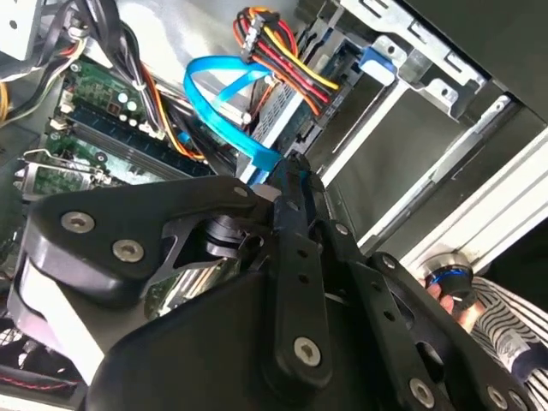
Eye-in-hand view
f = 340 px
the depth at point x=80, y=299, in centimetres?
It's about 6.6cm away.
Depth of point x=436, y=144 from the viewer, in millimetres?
Around 206mm.
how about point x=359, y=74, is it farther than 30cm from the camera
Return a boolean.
False
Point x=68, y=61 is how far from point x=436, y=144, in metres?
That's roughly 0.282m.
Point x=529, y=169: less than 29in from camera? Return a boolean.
True
